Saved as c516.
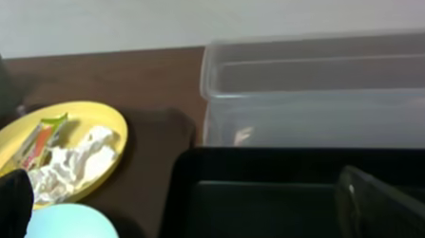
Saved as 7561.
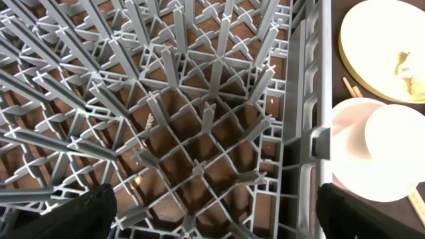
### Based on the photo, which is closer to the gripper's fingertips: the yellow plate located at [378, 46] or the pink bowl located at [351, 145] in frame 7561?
the pink bowl

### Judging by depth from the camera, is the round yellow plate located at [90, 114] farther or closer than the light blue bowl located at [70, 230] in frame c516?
farther

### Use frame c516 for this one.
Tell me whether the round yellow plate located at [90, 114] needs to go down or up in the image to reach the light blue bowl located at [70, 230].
down

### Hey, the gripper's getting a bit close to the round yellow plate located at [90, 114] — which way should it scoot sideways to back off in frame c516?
right

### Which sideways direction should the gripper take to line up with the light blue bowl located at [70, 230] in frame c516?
left

